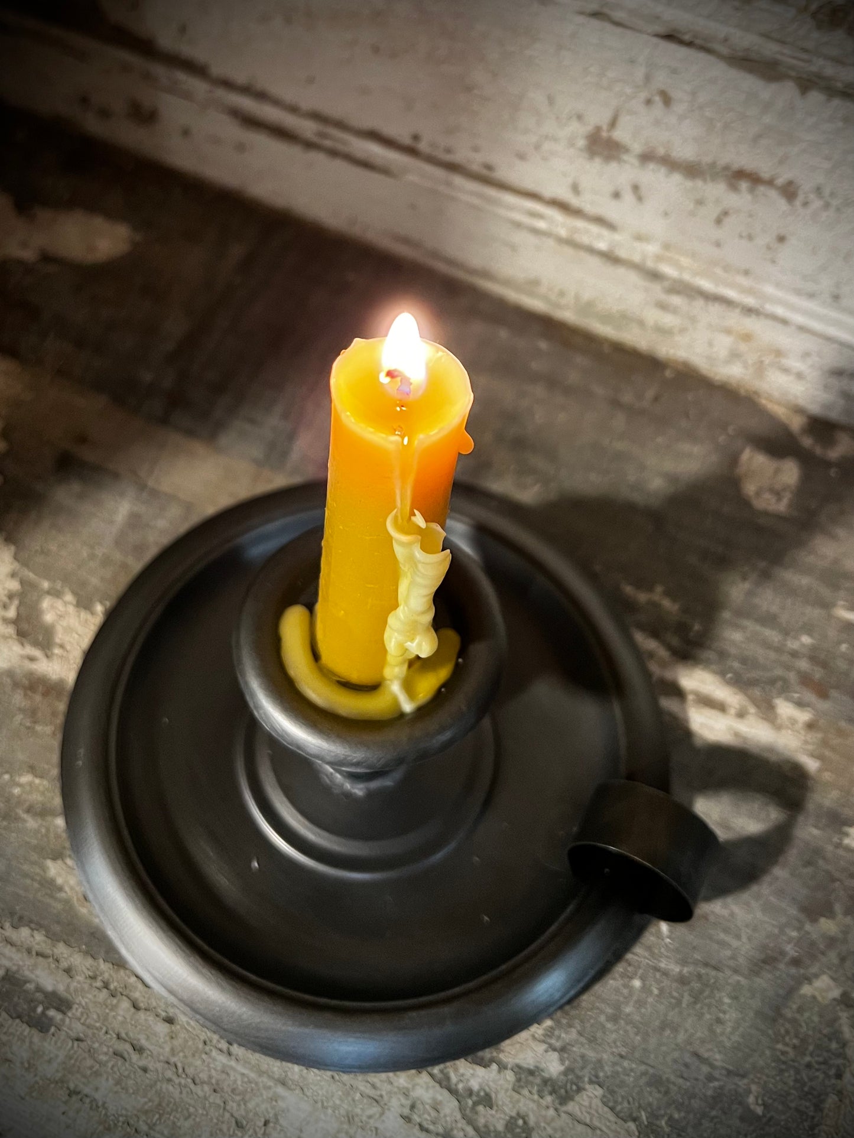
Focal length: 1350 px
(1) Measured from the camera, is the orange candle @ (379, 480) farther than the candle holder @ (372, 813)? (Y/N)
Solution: N
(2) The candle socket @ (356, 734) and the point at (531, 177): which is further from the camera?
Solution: the point at (531, 177)
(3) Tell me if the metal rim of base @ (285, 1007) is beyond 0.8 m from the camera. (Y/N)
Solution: N
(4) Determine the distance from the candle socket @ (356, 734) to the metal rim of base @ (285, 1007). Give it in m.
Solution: about 0.071 m
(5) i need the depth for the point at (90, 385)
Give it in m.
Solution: about 0.434 m
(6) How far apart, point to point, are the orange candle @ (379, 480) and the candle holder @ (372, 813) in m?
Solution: about 0.115 m
